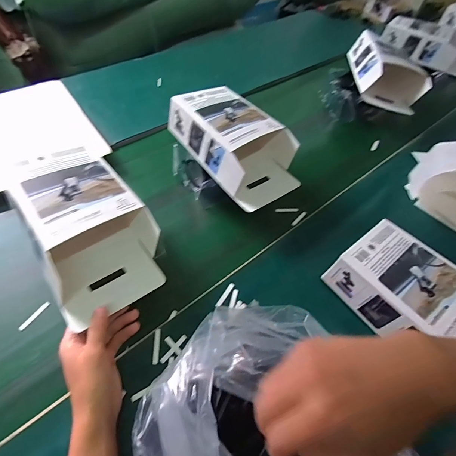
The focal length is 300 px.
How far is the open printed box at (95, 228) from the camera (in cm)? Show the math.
Opposite edges: (56, 152), (127, 306)
Actual size ≈ 23.8 cm
Size in pixels = √((127 − 56)² + (306 − 152)²) = 170 px
Distance = focal length × actual size / size in pixels = 300 × 23.8 / 170 = 42.0 cm
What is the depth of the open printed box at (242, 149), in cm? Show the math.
Opposite edges: (188, 92), (285, 195)
Actual size ≈ 26.6 cm
Size in pixels = √((285 − 188)² + (195 − 92)²) = 141 px
Distance = focal length × actual size / size in pixels = 300 × 26.6 / 141 = 56.6 cm
